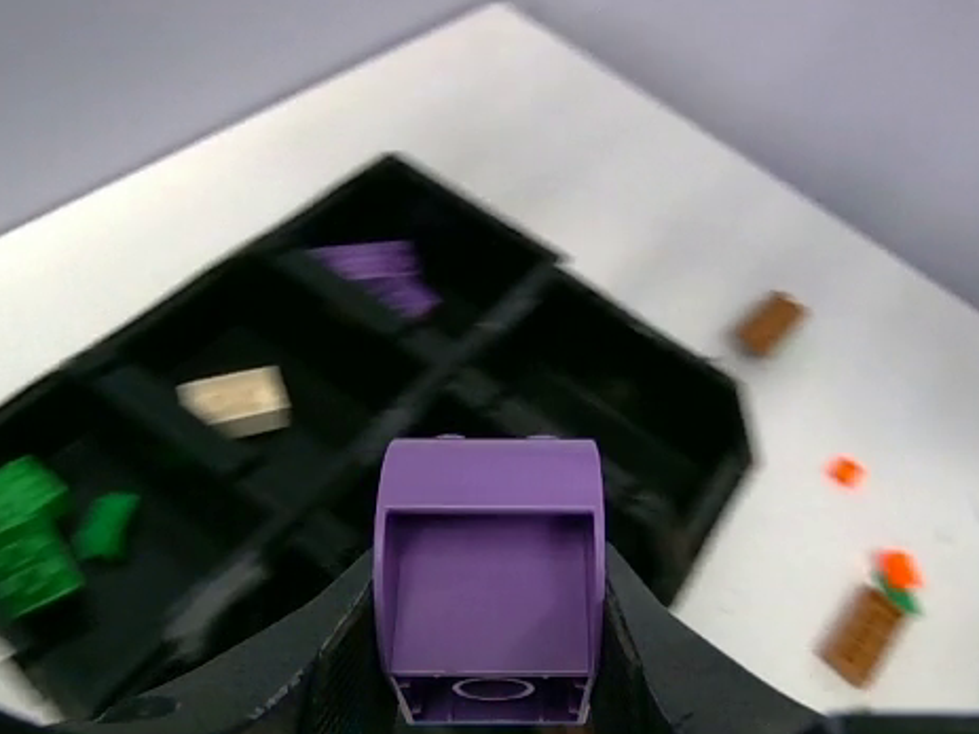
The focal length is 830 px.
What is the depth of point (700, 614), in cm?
50.0
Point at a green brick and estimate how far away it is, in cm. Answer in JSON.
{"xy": [22, 563], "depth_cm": 38.9}
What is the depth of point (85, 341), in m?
0.494
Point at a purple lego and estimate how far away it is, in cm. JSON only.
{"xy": [487, 525], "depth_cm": 12.0}
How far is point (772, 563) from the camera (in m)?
0.535
